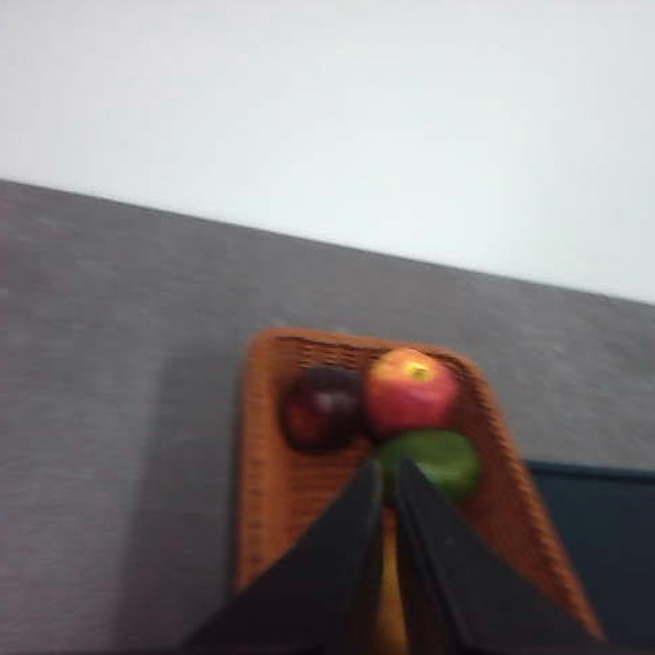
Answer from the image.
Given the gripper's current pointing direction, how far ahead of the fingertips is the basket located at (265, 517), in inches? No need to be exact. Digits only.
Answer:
7
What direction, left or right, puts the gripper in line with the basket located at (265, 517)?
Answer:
left
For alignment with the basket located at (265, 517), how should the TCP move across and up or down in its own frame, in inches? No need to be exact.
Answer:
3 to the left; 6 down
